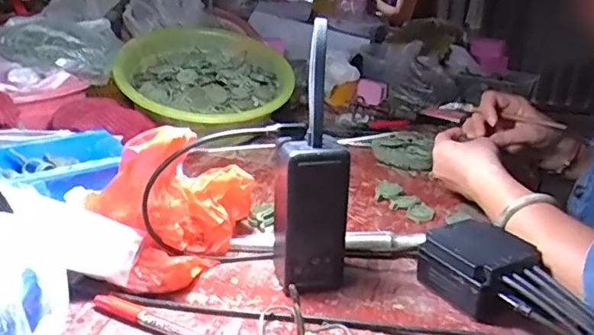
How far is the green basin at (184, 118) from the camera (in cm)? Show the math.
Edges: (112, 76), (295, 86)
True size ~ 28.8 cm
Apparent size = sqrt((295 - 112)**2 + (86 - 76)**2) = 183 px
Focal length ~ 550 px
Depth = focal length * true size / apparent size = 550 * 28.8 / 183 = 86.6 cm
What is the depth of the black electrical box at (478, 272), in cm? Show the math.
Edges: (419, 248), (502, 305)
True size ~ 8.8 cm
Apparent size = sqrt((502 - 419)**2 + (305 - 248)**2) = 101 px
Depth = focal length * true size / apparent size = 550 * 8.8 / 101 = 47.9 cm
